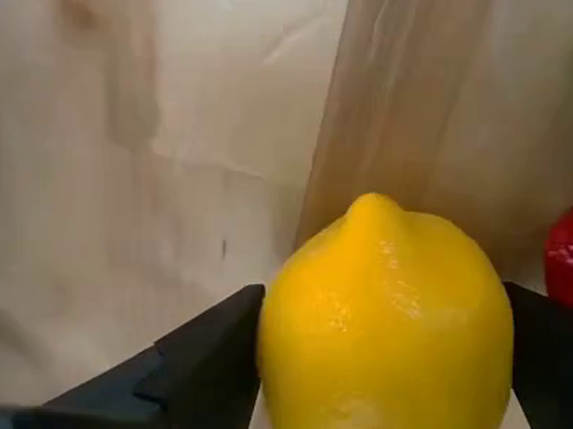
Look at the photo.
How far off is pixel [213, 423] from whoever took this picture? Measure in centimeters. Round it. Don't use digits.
eight centimetres
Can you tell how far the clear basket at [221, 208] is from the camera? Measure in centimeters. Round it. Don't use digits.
no clear basket visible
